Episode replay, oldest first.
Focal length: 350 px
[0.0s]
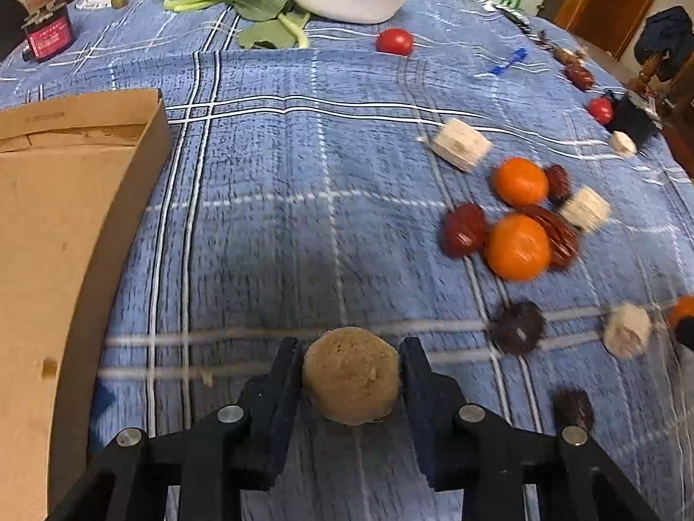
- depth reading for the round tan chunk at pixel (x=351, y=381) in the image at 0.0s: 9.6 centimetres.
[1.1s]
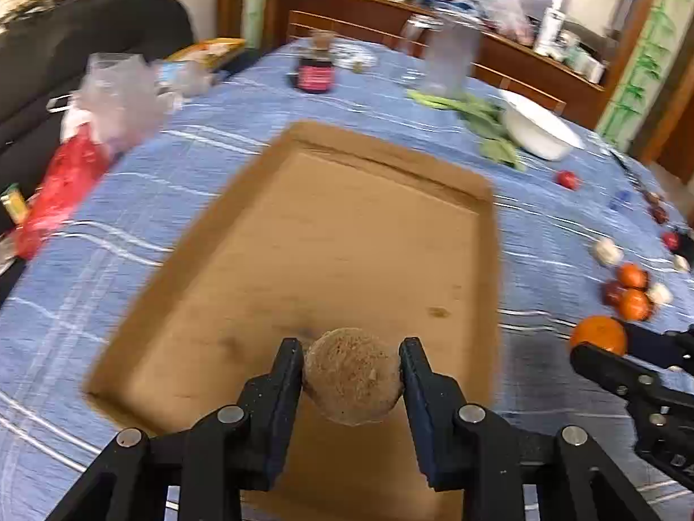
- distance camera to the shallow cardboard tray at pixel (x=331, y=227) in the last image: 27.9 centimetres.
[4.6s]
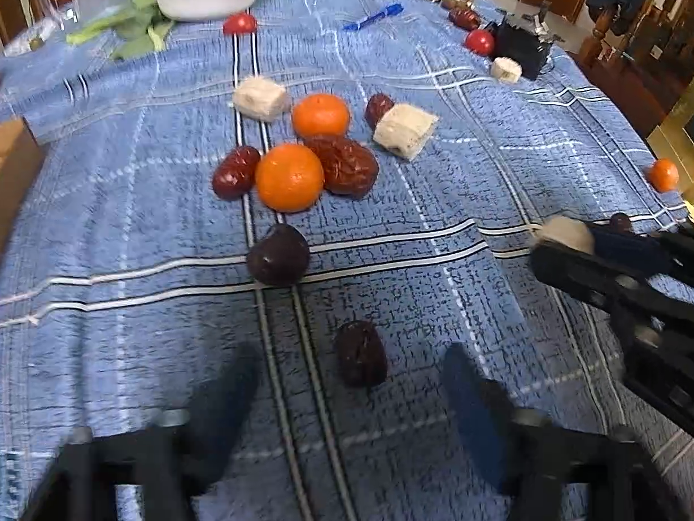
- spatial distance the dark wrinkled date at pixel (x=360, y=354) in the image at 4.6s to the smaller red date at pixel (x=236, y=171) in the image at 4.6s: 10.3 centimetres.
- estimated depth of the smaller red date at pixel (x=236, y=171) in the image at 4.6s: 15.9 centimetres.
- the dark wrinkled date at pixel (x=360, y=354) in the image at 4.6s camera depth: 12.4 centimetres.
